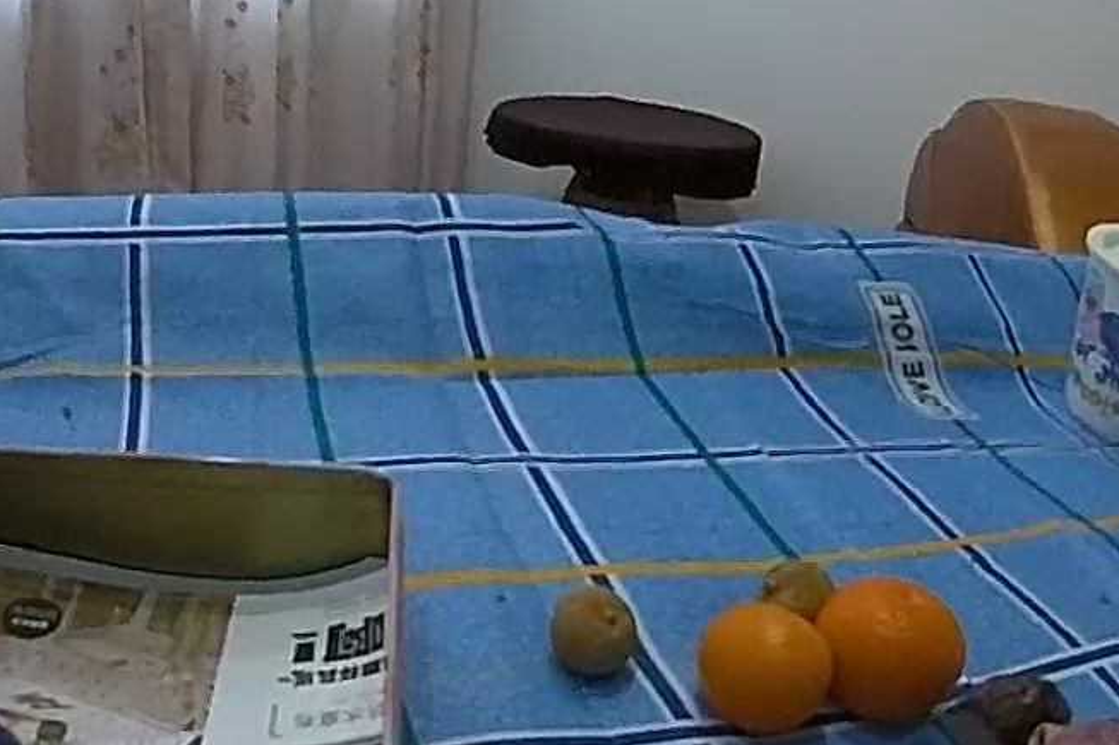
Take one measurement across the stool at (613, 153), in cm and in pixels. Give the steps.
True size ≈ 58.3 cm
Opposite edges: (485, 129), (756, 181)
Size in pixels = √((756 - 485)² + (181 - 129)²) = 276 px
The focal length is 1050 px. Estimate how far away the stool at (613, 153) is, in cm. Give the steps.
Depth = focal length · true size / size in pixels = 1050 · 58.3 / 276 = 221.8 cm
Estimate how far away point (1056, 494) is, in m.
0.41
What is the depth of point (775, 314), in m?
0.51
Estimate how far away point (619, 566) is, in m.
0.34
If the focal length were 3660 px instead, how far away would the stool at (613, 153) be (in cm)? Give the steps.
Depth = focal length · true size / size in pixels = 3660 · 58.3 / 276 = 773.1 cm
